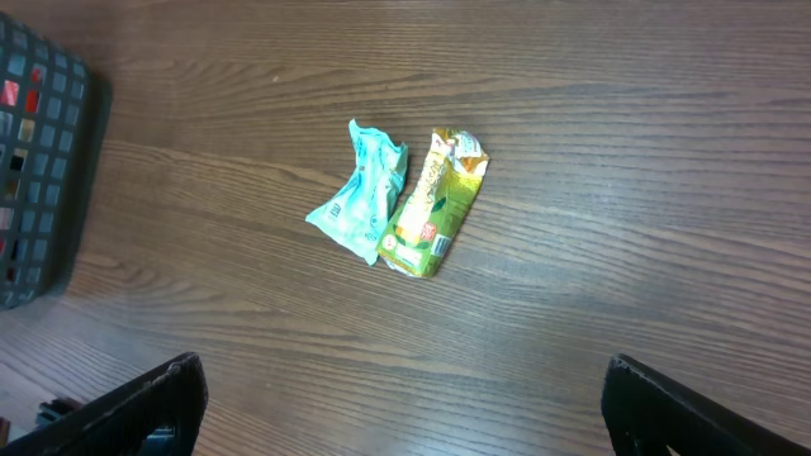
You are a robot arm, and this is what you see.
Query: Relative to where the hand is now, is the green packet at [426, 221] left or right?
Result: It's right for the green packet at [426, 221].
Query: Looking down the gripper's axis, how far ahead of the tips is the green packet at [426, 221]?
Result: 264 millimetres in the pointing direction.
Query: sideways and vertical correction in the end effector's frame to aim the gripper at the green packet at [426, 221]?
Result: It's 20 millimetres right and 77 millimetres down.
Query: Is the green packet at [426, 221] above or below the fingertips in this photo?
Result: In the photo, the green packet at [426, 221] is above the fingertips.
